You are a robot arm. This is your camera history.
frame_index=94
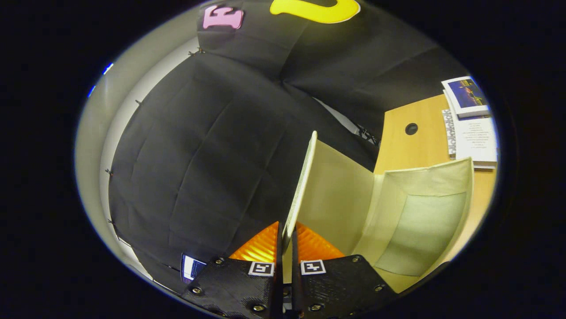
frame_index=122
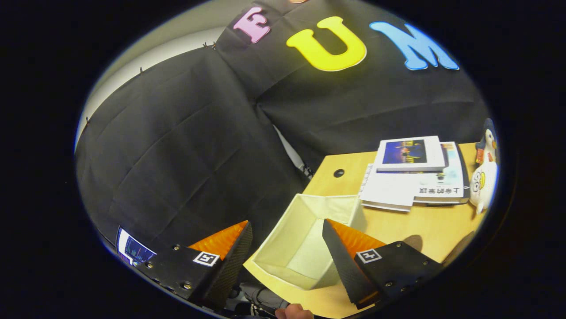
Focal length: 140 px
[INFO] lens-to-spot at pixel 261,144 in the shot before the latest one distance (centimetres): 76
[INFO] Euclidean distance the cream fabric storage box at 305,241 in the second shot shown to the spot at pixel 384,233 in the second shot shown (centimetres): 26
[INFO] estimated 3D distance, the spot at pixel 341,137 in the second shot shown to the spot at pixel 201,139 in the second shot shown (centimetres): 82
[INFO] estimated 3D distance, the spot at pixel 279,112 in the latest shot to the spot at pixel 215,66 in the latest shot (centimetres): 68
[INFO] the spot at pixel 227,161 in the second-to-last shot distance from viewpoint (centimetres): 71
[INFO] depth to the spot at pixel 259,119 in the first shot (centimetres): 76
